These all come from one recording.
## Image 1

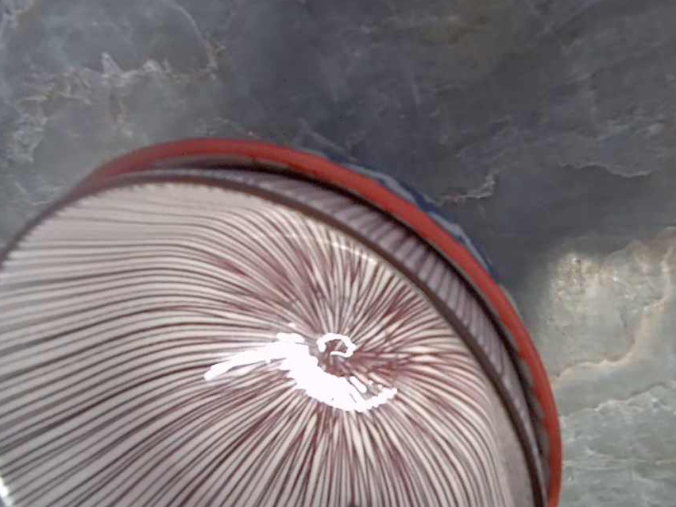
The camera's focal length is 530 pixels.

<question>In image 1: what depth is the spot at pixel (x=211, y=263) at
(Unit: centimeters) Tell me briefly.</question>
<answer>I'd say 12.9 centimeters.</answer>
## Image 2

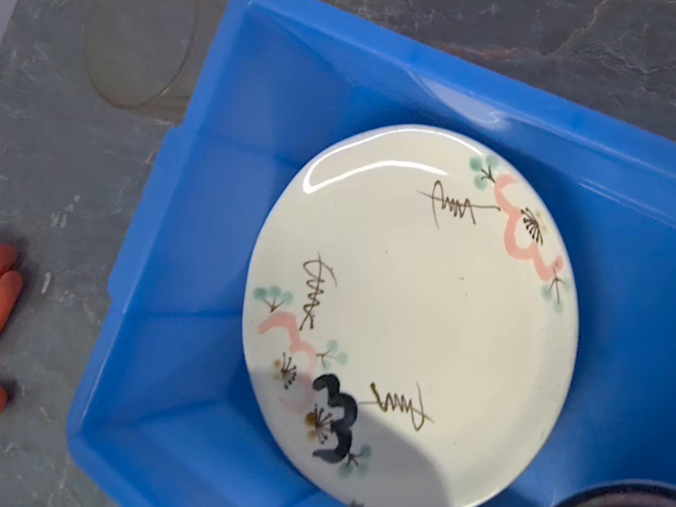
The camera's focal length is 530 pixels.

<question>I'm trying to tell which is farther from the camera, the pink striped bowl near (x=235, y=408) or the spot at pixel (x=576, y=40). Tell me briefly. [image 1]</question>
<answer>I think the pink striped bowl near (x=235, y=408).</answer>
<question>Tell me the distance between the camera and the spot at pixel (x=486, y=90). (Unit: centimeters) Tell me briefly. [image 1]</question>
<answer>The spot at pixel (x=486, y=90) sits about 12.9 centimeters away.</answer>
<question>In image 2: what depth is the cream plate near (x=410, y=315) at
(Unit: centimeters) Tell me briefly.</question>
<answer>It's 30.3 centimeters away.</answer>
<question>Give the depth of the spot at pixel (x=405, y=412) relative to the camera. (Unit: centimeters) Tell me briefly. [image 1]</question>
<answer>I'd estimate 13.8 centimeters.</answer>
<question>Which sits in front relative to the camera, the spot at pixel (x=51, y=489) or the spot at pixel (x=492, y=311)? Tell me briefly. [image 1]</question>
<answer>The spot at pixel (x=492, y=311) is the nearer one.</answer>
